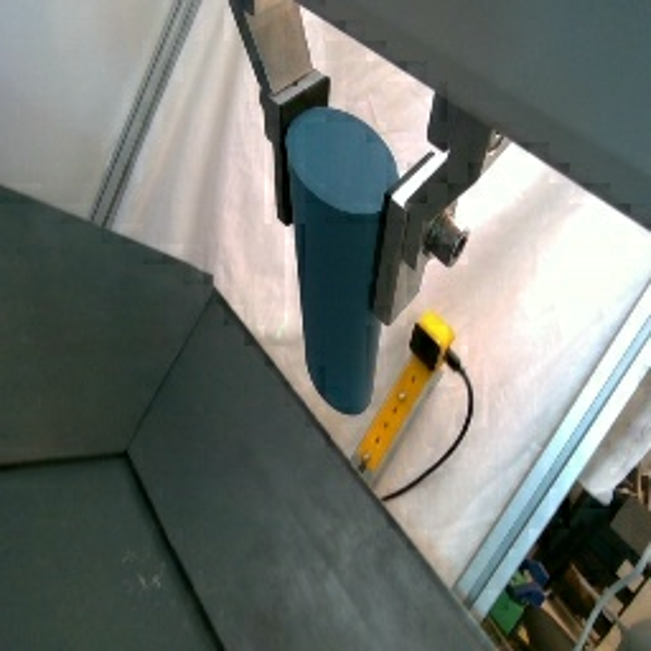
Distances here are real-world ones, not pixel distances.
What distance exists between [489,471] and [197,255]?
0.573 metres

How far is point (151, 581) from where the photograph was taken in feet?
1.326

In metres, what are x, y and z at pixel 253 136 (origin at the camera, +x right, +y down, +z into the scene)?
(-0.120, -0.269, 0.740)

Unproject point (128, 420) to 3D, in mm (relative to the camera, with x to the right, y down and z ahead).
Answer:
(-238, 87, 497)

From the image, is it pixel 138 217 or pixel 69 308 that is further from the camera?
pixel 138 217

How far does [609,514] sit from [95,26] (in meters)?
4.457

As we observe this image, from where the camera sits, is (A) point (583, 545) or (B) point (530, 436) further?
(A) point (583, 545)

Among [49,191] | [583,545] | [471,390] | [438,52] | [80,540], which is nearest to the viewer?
[438,52]

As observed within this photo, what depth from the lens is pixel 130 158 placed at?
897 mm

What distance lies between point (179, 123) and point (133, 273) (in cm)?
43.5

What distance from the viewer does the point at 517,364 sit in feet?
1.665

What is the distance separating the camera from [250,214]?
2.365 feet

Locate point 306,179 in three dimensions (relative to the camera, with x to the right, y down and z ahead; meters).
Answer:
(-0.003, -0.033, 0.118)

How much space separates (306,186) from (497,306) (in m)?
0.482

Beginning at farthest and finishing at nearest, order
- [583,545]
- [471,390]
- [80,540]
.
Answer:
[583,545], [471,390], [80,540]

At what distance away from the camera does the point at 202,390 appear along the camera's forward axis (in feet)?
1.781

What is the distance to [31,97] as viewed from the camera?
2.586ft

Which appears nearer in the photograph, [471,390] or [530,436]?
[530,436]

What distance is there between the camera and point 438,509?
1.732ft

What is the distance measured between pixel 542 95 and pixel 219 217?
2.405ft

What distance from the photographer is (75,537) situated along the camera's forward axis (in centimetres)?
38.5

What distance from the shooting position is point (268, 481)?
0.480m

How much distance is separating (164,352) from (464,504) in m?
0.429
